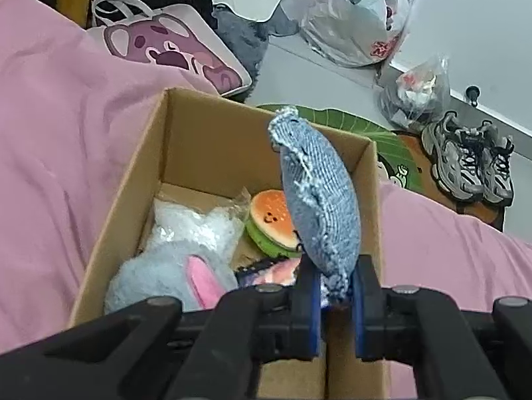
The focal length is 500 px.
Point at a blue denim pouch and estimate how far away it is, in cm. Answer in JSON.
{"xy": [321, 210], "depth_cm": 12.2}
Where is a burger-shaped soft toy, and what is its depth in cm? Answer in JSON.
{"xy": [268, 220], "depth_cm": 32.6}
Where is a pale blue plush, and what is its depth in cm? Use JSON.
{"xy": [159, 277], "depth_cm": 22.5}
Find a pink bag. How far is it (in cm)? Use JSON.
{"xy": [172, 44], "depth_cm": 98.4}
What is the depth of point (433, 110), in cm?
123.8
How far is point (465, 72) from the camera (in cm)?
134.2
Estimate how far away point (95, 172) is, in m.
0.335
